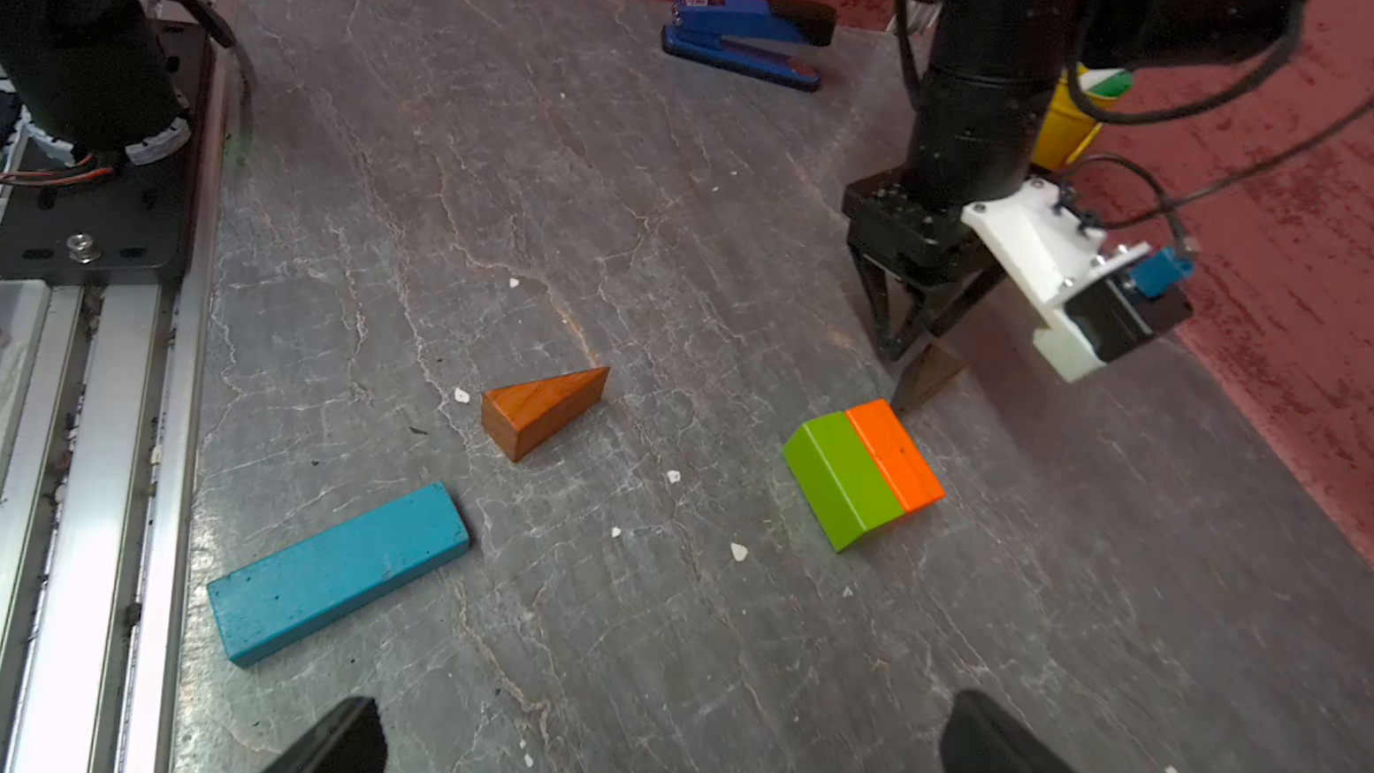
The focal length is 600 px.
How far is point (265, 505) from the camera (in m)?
0.253
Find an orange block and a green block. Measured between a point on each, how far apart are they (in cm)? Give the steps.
Orange block: pixel (915, 485), depth ≈ 31.3 cm
Green block: pixel (833, 466), depth ≈ 30.6 cm
Difference in the image plane ≈ 4.7 cm
Depth difference = 31.3 − 30.6 = 0.7 cm
Total distance = √(difference in the image plane² + depth difference²) = √(4.7² + 0.7²) = 4.8 cm
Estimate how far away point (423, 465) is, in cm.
28.1
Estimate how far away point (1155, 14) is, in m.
0.237
